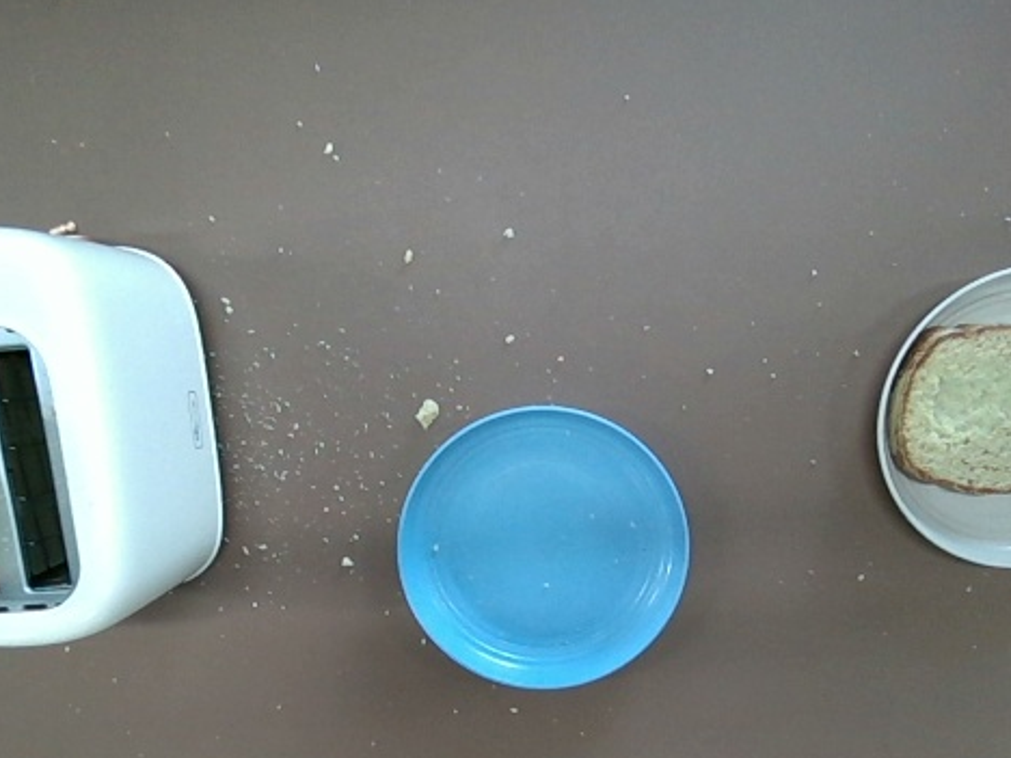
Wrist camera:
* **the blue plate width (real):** 19.8 centimeters
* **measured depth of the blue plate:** 58.8 centimeters
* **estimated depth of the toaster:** 42.2 centimeters
